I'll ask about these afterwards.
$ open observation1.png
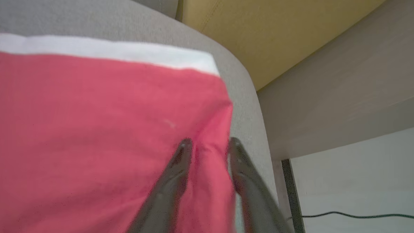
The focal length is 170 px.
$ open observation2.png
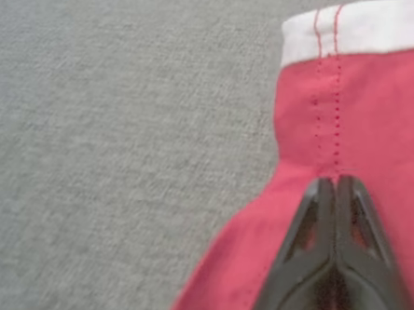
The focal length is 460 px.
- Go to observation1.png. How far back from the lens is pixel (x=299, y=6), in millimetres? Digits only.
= 321
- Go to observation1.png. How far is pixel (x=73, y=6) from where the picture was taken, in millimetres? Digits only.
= 178
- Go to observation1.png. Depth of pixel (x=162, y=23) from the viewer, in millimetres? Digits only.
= 250
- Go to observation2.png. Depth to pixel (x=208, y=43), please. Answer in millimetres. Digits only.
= 169
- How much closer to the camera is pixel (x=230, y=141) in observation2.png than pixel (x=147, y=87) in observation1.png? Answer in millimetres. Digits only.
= 45
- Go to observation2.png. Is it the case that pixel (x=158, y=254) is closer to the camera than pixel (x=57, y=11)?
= Yes.
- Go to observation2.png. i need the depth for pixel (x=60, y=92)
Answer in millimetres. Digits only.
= 166
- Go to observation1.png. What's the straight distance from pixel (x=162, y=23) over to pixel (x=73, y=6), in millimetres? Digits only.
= 104
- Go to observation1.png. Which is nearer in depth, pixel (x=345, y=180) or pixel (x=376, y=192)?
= pixel (x=376, y=192)
